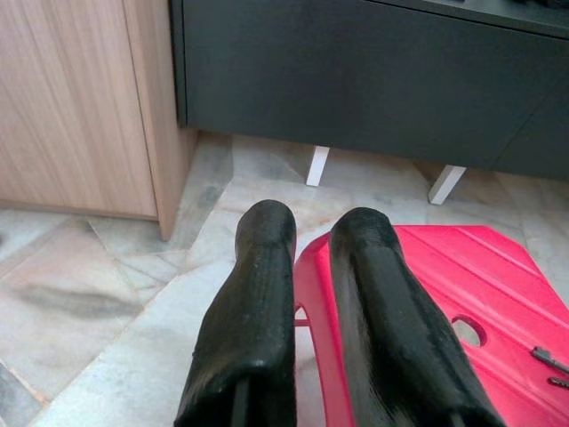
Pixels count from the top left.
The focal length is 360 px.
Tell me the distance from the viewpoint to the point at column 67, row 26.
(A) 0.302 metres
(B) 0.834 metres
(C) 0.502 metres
C
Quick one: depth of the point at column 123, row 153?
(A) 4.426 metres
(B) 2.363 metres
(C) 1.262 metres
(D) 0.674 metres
D
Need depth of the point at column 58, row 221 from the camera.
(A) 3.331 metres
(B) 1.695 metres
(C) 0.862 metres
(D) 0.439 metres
C
